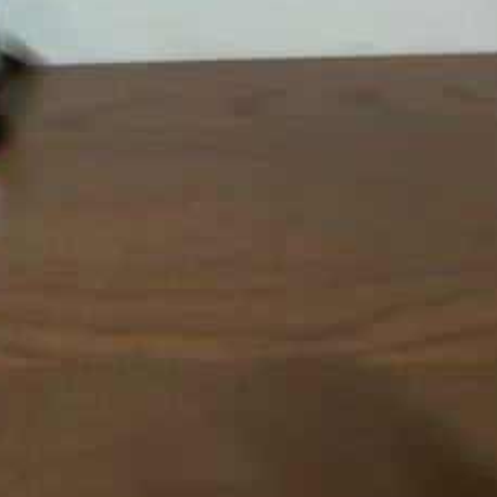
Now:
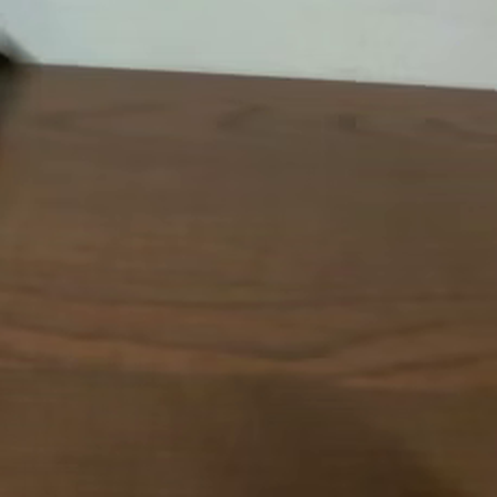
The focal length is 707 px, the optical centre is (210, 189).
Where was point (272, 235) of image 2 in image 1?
[292, 217]
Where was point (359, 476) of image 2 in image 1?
[393, 451]
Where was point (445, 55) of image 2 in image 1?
[457, 21]
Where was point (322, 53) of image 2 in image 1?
[331, 30]
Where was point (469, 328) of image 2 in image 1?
out of view
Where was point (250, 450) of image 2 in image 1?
[283, 432]
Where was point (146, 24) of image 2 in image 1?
[153, 17]
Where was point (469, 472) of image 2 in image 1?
out of view
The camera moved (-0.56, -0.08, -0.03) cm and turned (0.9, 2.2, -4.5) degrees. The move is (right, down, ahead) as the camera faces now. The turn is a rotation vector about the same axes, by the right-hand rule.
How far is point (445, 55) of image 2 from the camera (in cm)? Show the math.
In image 1: (457, 21)
Lens distortion: small
Without the rotation = (457, 21) rotated by (-0.9, -2.2, 4.5) degrees = (438, 53)
Disparity in x = 438 - 445 = -7 px, too small to triangulate
Depth ~ 58.6 cm
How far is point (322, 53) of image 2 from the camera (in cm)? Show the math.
In image 1: (331, 30)
Lens distortion: small
Without the rotation = (331, 30) rotated by (-0.9, -2.2, 4.5) degrees = (314, 51)
Disparity in x = 314 - 322 = -8 px, too small to triangulate
Depth ~ 59.0 cm
